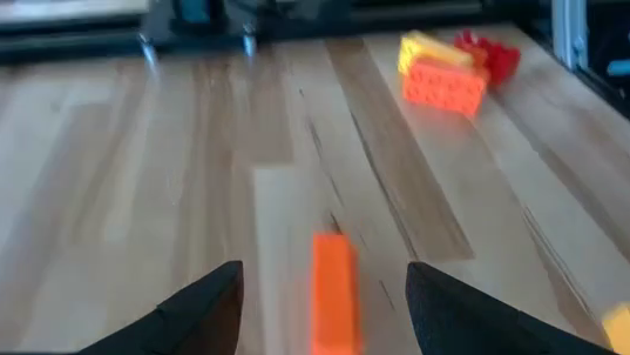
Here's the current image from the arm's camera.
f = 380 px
Q: In a horizontally flipped, selfie-style version of this photo, is the small square yellow-orange studded brick located at (420, 45) on the right or left?
A: left
Q: Scrolling through this picture from its lower end, which of the small square yellow-orange studded brick located at (420, 45) or the orange block located at (334, 307) do you come across first?
A: the orange block
